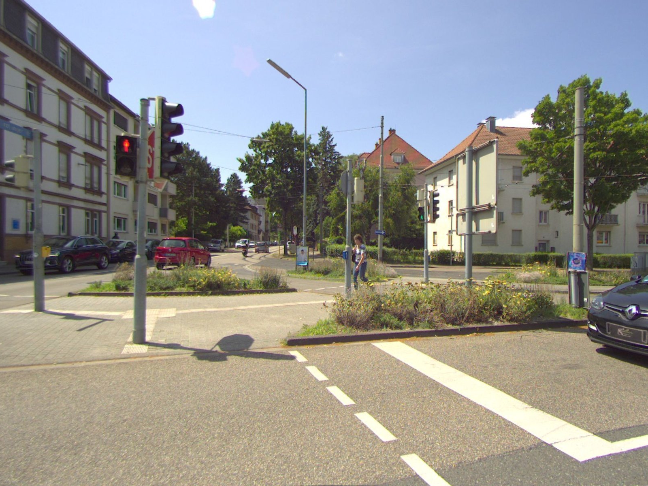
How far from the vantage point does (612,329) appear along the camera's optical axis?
533cm

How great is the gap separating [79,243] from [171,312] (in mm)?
13781

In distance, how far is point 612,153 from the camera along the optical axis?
23.1m

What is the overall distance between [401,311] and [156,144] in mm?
4621

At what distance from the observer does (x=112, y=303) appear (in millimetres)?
8429

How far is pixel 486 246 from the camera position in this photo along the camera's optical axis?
121 ft

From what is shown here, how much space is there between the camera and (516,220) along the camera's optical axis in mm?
37385

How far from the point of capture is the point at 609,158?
25990 millimetres

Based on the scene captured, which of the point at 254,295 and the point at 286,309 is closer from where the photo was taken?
the point at 286,309

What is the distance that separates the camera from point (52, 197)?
993 inches

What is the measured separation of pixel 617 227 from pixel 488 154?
133ft

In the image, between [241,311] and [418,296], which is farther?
[241,311]

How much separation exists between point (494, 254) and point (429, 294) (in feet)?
95.1

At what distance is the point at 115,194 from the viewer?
33.5 m

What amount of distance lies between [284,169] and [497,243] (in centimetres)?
2223

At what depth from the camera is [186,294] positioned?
1008 centimetres

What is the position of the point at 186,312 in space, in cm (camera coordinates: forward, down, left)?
(767, 128, 261)

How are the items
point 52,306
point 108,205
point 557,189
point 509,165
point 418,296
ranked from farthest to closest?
point 509,165 > point 108,205 > point 557,189 > point 52,306 > point 418,296

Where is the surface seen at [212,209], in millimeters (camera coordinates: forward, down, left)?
(58624, -4711, 16144)

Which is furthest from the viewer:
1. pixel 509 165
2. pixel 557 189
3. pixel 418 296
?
pixel 509 165

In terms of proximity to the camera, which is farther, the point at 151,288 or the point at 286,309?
the point at 151,288

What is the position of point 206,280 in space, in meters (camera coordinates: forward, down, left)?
(10.80, 0.98, 3.14)

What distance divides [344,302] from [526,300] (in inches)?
146
